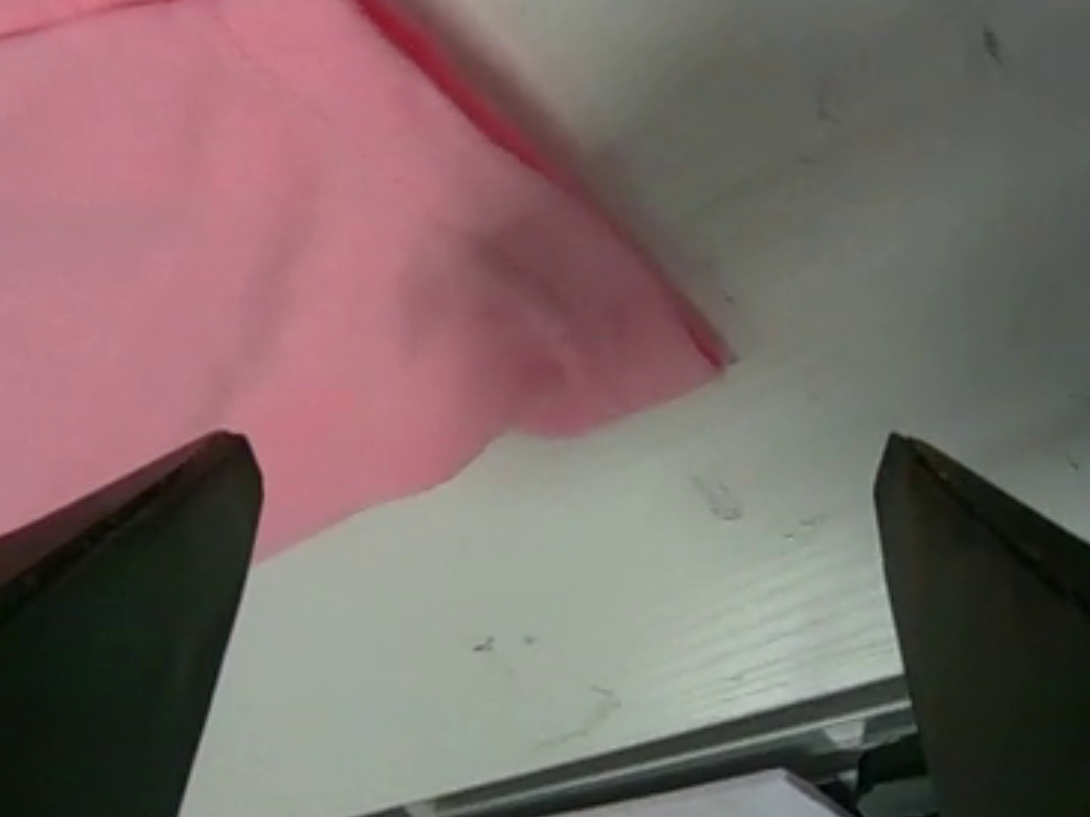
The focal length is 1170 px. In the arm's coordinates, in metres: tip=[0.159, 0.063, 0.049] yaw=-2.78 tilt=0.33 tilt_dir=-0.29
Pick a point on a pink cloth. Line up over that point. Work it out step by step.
Pink cloth: pixel (57, 176)
Spot straight below the gripper: (643, 284)
Gap right in the picture ≈ -0.101 m
Gap up in the picture ≈ 0.003 m
Picture right, in the arm's axes = (cos(yaw), sin(yaw)) = (cos(-2.78), sin(-2.78)) = (-0.935, -0.354)
Picture up, in the arm's axes = (-sin(yaw), cos(yaw)) = (0.354, -0.935)
Move = gap right * picture right + gap up * picture up = -0.101 * (-0.935, -0.354) + 0.003 * (0.354, -0.935) = (0.095, 0.033) m
Goal = tip + move = (0.159, 0.063) + (0.095, 0.033) = (0.254, 0.096) m
Distance to move = sqrt(0.095^2 + 0.033^2) = 0.101 m
Lined up before moving (within 0.02 m)? 0.101 >= 0.02, so no
